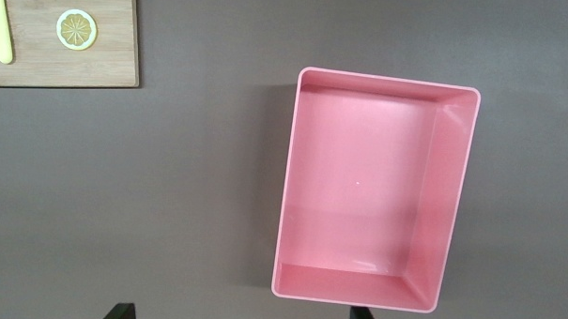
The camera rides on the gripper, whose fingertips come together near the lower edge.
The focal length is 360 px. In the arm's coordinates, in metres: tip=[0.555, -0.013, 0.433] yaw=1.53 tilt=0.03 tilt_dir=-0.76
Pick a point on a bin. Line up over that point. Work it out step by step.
Bin: at (390, 80)
Going straight down, the gripper lands at: (266, 179)
Gap right in the picture ≈ 0.166 m
Gap up in the picture ≈ 0.146 m
Picture right, in the arm's axes = (cos(yaw), sin(yaw)) = (cos(1.53), sin(1.53)) = (0.041, 0.999)
Picture up, in the arm's axes = (-sin(yaw), cos(yaw)) = (-0.999, 0.041)
Move = gap right × picture right + gap up × picture up = 0.166 × (0.041, 0.999) + 0.146 × (-0.999, 0.041) = (-0.139, 0.172) m
Goal = tip + move = (0.555, -0.013) + (-0.139, 0.172) = (0.416, 0.159) m
Length of the move = √((-0.139)² + 0.172²) = 0.221 m
Lined up before the move (within 0.02 m)? 0.221 ≥ 0.02, so no
